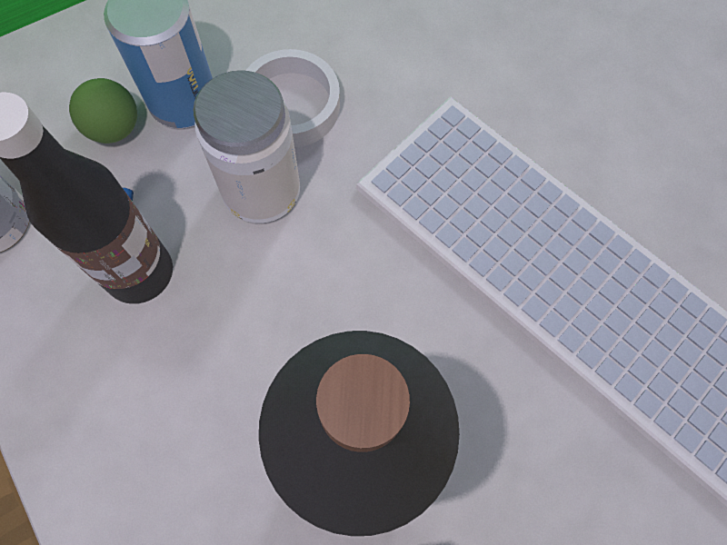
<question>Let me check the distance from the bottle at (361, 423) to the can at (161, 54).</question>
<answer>The straight-line distance between the bottle at (361, 423) and the can at (161, 54) is 15.8 inches.</answer>
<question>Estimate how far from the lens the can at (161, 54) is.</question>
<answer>In camera coordinates, the can at (161, 54) has a depth of 19.6 inches.</answer>
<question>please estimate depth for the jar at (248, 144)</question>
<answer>The z-distance from the camera to the jar at (248, 144) is 17.5 inches.</answer>
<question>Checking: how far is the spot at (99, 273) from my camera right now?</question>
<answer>Measured from the camera, the spot at (99, 273) is 18.3 inches away.</answer>
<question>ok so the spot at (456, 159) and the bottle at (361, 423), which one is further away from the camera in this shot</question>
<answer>Checking the spot at (456, 159) against the bottle at (361, 423), the farther from the camera turns out to be the spot at (456, 159).</answer>
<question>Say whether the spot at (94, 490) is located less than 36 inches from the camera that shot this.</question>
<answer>Yep.</answer>
